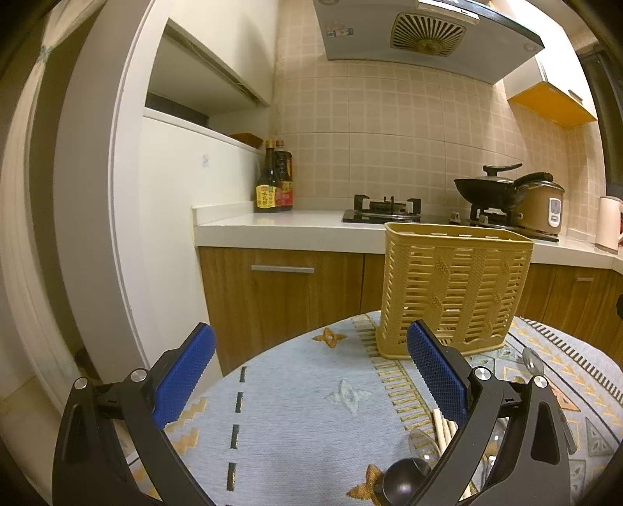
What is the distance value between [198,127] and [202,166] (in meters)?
0.10

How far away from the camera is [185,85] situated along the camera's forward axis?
60.8cm

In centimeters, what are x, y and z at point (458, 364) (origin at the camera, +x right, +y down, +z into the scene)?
(5.3, 3.8, 6.9)

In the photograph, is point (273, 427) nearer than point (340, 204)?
Yes

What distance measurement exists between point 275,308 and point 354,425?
41.6 cm

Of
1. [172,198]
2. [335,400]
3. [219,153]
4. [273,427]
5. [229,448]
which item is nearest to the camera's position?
[229,448]

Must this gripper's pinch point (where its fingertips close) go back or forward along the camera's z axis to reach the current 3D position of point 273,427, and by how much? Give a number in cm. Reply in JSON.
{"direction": "forward", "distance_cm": 3.9}

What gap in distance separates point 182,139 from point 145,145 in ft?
0.42

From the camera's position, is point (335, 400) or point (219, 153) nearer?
point (335, 400)

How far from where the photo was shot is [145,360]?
0.35 m

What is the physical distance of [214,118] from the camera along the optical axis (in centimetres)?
99.8

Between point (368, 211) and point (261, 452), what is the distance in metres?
0.70

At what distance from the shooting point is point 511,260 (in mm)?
198

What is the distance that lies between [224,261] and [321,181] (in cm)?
65.3

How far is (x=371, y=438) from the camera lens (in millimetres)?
155

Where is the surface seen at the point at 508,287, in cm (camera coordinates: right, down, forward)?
(23.2, 3.4, 21.0)

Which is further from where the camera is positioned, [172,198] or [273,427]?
[172,198]

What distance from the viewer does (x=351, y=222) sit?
1.843 ft

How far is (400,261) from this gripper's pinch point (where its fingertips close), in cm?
13.2

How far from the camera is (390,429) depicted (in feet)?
0.53

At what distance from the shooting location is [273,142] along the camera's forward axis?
2.655ft

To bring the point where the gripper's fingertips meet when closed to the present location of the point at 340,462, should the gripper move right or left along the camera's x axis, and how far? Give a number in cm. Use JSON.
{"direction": "right", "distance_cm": 2.3}

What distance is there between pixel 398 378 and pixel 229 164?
718mm

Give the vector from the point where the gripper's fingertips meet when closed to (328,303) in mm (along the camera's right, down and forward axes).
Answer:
(40, 64, 406)

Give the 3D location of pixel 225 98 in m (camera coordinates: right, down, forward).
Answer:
(-0.366, -0.684, 0.802)

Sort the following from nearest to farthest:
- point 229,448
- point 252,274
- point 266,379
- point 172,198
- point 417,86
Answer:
point 229,448 < point 266,379 < point 172,198 < point 252,274 < point 417,86

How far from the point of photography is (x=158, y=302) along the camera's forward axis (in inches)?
16.35
